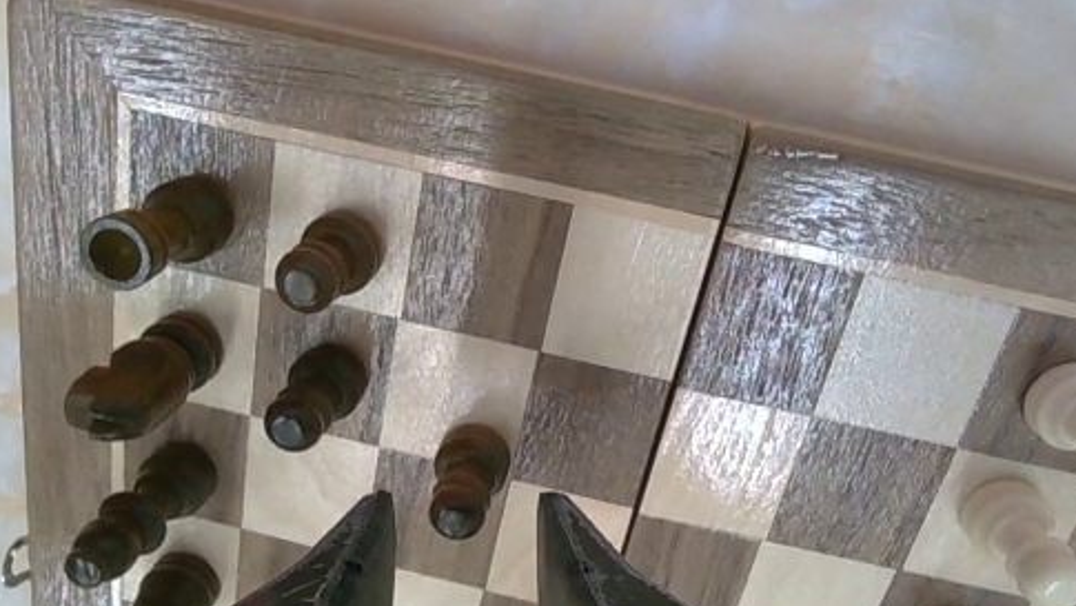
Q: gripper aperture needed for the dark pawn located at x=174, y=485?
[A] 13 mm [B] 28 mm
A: [A] 13 mm
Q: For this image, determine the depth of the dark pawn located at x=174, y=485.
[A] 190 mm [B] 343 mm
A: [A] 190 mm
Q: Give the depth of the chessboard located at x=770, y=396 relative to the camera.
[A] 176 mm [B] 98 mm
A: [A] 176 mm
